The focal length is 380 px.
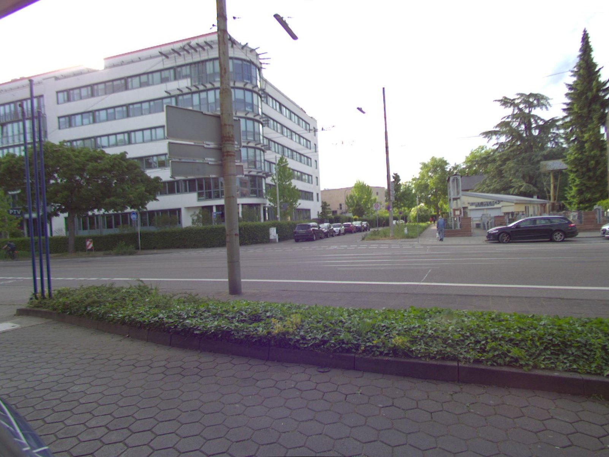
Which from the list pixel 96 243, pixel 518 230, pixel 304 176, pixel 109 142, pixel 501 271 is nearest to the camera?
pixel 501 271

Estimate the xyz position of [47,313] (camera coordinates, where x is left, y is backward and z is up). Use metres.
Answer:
(4.92, -7.37, -1.58)

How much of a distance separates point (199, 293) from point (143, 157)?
127 feet

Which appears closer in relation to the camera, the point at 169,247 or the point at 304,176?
the point at 169,247

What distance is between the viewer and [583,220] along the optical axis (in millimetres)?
26878

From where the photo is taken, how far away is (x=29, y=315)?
7721 mm

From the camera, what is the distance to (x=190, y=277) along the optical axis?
14416 millimetres

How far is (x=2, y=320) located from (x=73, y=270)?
13838 mm

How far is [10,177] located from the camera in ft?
107

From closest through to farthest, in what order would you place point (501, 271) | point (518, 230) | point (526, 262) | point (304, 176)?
point (501, 271) → point (526, 262) → point (518, 230) → point (304, 176)

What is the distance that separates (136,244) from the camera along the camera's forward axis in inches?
1381

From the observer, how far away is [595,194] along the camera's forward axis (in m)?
38.0

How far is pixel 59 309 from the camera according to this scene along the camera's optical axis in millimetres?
7088

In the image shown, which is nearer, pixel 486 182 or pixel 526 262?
pixel 526 262

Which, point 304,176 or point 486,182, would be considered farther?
point 486,182

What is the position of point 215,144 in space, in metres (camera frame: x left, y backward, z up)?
(2.20, -9.38, 2.01)

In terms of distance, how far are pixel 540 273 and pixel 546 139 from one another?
78253mm

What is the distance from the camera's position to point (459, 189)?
28.6 metres

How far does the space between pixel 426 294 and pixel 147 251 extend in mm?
30614

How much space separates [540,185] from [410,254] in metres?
60.6

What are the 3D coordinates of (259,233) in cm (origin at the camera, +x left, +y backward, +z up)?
(393, -3333, -40)

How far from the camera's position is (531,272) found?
10710mm

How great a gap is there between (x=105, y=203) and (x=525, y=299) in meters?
30.6
